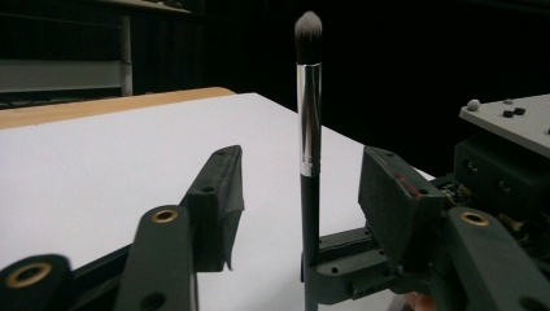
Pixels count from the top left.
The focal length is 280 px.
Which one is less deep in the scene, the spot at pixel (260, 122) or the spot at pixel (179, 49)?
spot at pixel (260, 122)
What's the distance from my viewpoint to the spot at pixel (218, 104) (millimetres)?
525
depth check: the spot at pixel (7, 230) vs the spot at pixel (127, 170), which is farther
spot at pixel (127, 170)
